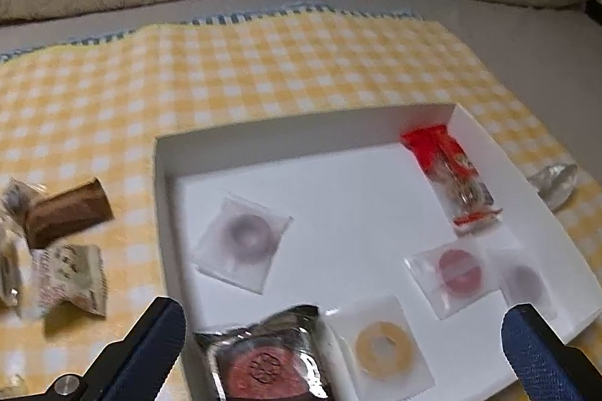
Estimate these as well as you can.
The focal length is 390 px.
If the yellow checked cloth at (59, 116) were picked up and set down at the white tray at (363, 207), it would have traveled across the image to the right.
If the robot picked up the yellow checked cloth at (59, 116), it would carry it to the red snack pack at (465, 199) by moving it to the right in the frame.
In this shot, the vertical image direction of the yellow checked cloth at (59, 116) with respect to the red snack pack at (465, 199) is up.
